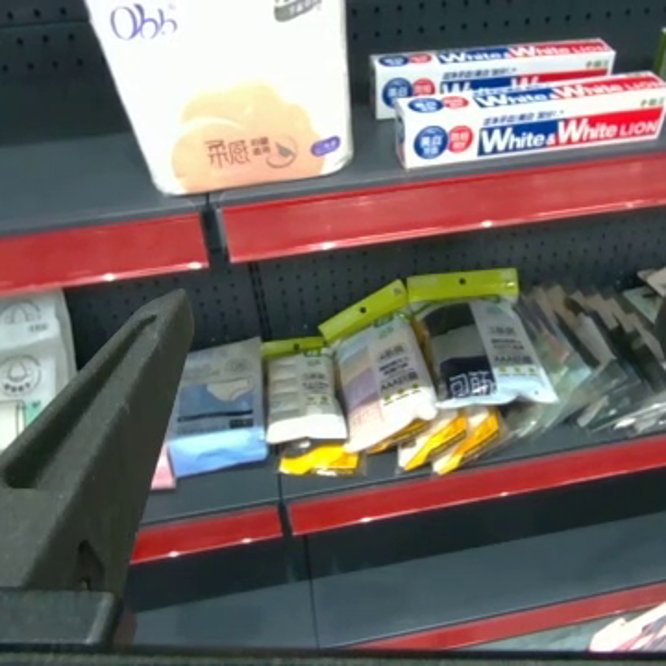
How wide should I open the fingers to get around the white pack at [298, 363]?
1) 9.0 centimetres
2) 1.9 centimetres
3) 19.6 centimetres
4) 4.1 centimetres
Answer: 1)
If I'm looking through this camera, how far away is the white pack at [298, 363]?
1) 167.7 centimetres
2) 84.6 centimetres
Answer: 2)
